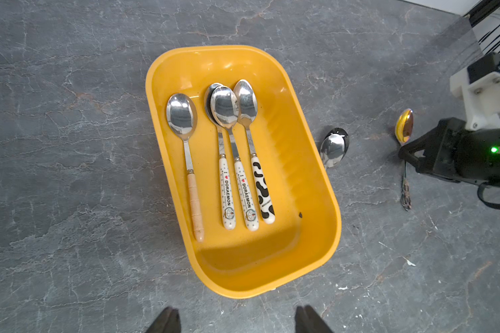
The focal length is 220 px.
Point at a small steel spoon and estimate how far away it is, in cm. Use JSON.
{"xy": [224, 108], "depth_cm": 28.2}
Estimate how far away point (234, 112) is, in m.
0.285
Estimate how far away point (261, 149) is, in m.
0.307
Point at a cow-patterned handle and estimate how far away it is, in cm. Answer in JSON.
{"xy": [264, 197], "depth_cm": 27.8}
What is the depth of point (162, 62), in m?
0.231
